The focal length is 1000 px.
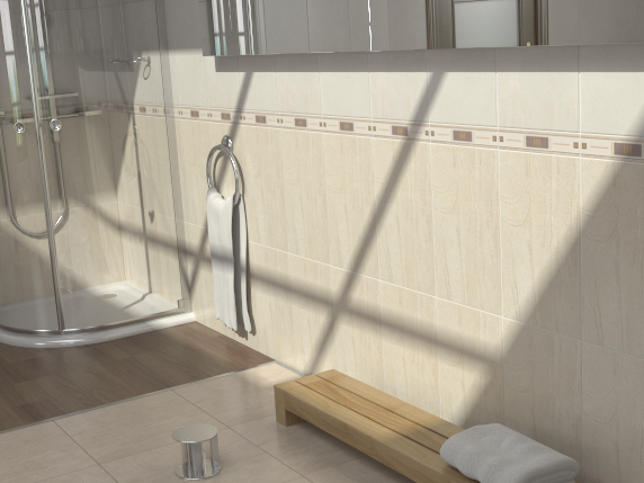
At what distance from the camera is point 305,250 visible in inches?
155

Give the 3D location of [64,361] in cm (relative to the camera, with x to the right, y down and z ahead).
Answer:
(-116, 54, 441)

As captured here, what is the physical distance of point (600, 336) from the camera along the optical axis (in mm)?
2738

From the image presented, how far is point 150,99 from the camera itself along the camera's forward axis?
465 centimetres

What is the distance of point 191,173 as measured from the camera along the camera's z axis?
468 cm

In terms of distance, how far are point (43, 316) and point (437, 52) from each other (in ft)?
8.10

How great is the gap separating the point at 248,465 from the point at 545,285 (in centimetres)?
113

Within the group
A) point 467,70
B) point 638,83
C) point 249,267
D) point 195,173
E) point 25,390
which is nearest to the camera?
point 638,83

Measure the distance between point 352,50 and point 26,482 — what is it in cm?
178

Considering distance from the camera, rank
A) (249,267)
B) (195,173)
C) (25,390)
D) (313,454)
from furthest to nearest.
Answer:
(195,173)
(249,267)
(25,390)
(313,454)

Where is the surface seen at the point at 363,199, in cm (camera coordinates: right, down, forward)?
(14, -15, 355)

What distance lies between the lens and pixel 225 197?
14.5 feet

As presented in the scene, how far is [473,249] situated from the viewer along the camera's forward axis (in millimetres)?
3101

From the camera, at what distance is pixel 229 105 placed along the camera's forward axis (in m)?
4.25

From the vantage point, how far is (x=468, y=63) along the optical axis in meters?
2.98

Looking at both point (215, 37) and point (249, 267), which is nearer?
point (215, 37)

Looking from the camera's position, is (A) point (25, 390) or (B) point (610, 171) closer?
(B) point (610, 171)

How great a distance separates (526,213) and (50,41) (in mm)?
2463

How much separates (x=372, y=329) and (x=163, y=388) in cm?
94

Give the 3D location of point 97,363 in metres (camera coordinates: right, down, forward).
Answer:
(-1.00, 0.54, 4.37)

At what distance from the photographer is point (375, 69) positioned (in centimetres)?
336

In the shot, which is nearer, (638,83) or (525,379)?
(638,83)

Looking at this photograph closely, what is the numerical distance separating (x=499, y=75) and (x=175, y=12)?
211 cm
